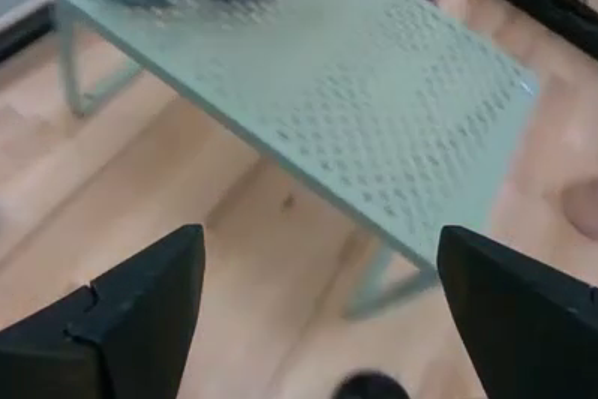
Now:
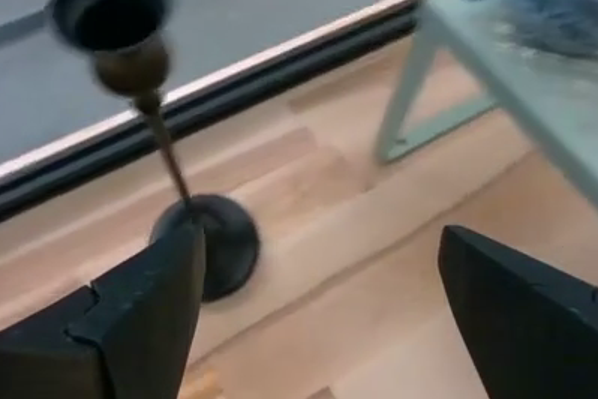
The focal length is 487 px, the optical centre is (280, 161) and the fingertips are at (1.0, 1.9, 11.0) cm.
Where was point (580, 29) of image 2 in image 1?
out of view
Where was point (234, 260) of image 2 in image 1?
out of view
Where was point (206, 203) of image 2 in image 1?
out of view
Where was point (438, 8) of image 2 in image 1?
out of view
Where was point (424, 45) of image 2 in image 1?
[65, 18]
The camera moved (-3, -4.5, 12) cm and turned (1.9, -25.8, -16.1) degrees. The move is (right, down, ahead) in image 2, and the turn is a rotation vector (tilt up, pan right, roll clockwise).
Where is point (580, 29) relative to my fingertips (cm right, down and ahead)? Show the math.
Match in image 1: out of view, so can't triangulate
Estimated depth ≈ 18.6 cm
Right of the camera ≈ 11.6 cm
Down from the camera ≈ -5.1 cm
From the fingertips = (right, down, depth) - fingertips = (11.6, -5.1, 18.6) - (1.0, 1.9, 11.0) = (10.6, -7.0, 7.6) cm
Between the fingers? no
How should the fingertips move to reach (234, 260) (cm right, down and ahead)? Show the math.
Match in image 1: out of view, so can't triangulate
Estimated depth ≈ 28.8 cm
Right of the camera = (x - centre x) × depth / focal length = (234 - 280) × 28.8 / 487 = -2.7 cm
Down from the camera = (y - centre y) × depth / focal length = (260 - 161) × 28.8 / 487 = 5.9 cm
From the fingertips = (right, down, depth) - fingertips = (-2.7, 5.9, 28.8) - (1.0, 1.9, 11.0) = (-3.7, 4.0, 17.8) cm
Between the fingers? no
